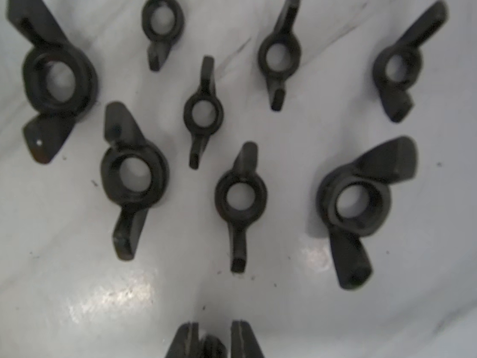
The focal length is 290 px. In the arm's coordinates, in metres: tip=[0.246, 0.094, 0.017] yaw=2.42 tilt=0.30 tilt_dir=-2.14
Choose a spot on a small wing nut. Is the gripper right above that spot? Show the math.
Small wing nut: pixel (211, 356)
Spot straight below the gripper: (220, 326)
Offset right in the picture ≈ -0.003 m
Offset up in the picture ≈ -0.008 m
Picture right, in the arm's axes = (cos(yaw), sin(yaw)) = (cos(2.42), sin(2.42)) = (-0.751, 0.661)
Picture up, in the arm's axes = (-sin(yaw), cos(yaw)) = (-0.661, -0.751)
Move = offset right × picture right + offset up × picture up = -0.003 × (-0.751, 0.661) + (-0.008) × (-0.661, -0.751) = (0.008, 0.004) m
New position = tip + move = (0.246, 0.094) + (0.008, 0.004) = (0.254, 0.098) m
Length of the move = √(0.008² + 0.004²) = 0.009 m
Lined up (within 0.02 m)? 0.009 < 0.02, so yes
